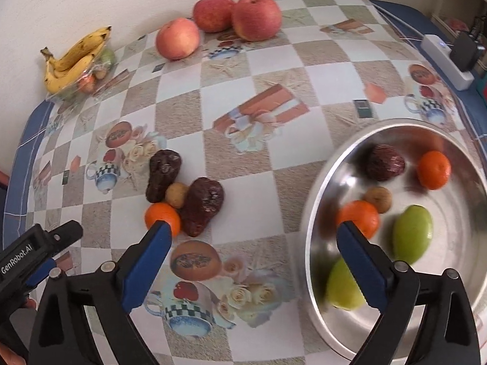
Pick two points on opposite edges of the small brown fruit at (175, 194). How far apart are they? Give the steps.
Real size ≈ 2.3 cm
Edge pixels: (171, 206), (180, 182)
Apparent size = √((180 − 171)² + (206 − 182)²) = 26 px
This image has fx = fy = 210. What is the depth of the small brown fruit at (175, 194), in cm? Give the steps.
Depth = focal length × real size ÷ apparent size = 210 × 2.3 ÷ 26 = 18.6 cm
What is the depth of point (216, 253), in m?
0.178
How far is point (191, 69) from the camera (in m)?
0.272
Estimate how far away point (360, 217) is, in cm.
14.3
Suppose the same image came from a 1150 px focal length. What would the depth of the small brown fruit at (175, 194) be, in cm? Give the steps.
Depth = focal length × real size ÷ apparent size = 1150 × 2.3 ÷ 26 = 101.7 cm
